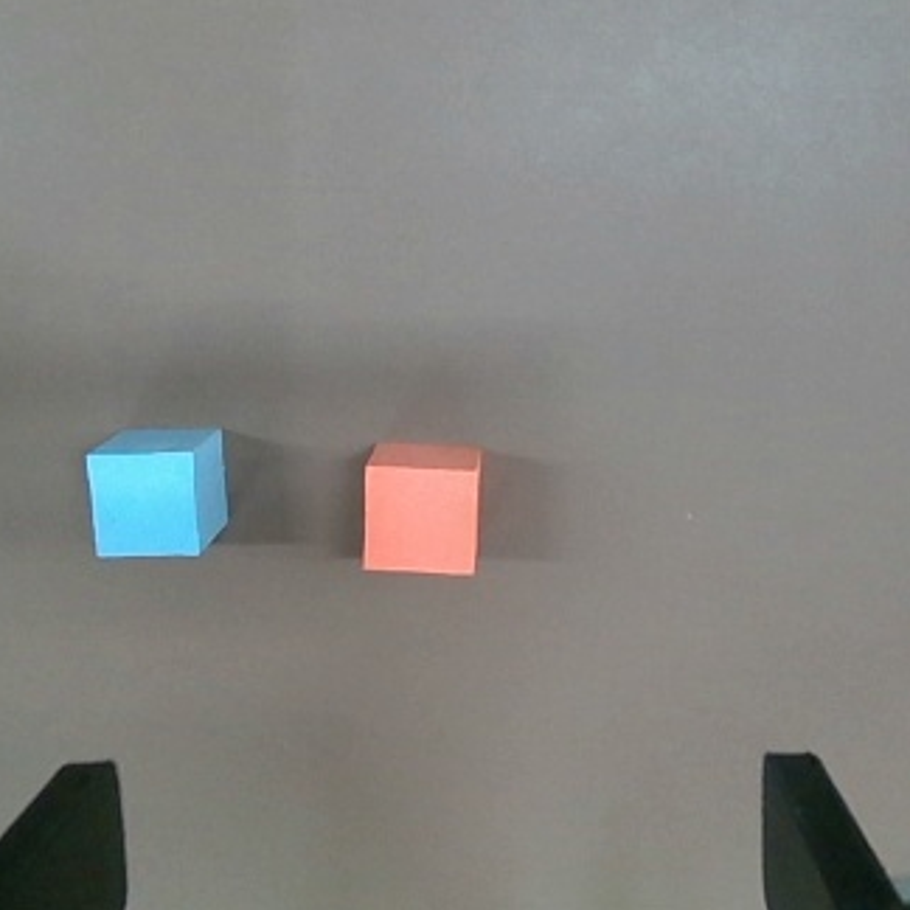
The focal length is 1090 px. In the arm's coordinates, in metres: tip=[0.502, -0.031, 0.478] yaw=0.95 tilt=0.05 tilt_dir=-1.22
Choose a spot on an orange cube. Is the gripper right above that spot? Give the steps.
Orange cube: pixel (417, 487)
Spot straight below the gripper: (512, 352)
Offset right in the image ≈ -0.052 m
Offset up in the image ≈ -0.067 m
Image right, in the arm's axes = (cos(yaw), sin(yaw)) = (cos(0.95), sin(0.95)) = (0.582, 0.813)
Image up, in the arm's axes = (-sin(yaw), cos(yaw)) = (-0.813, 0.582)
Move = offset right × image right + offset up × image up = -0.052 × (0.582, 0.813) + (-0.067) × (-0.813, 0.582) = (0.024, -0.081) m
Target = tip + move = (0.502, -0.031) + (0.024, -0.081) = (0.526, -0.112) m
Length of the move = √(0.024² + (-0.081)²) = 0.084 m
Lined up (within 0.02 m)? 0.084 ≥ 0.02, so no
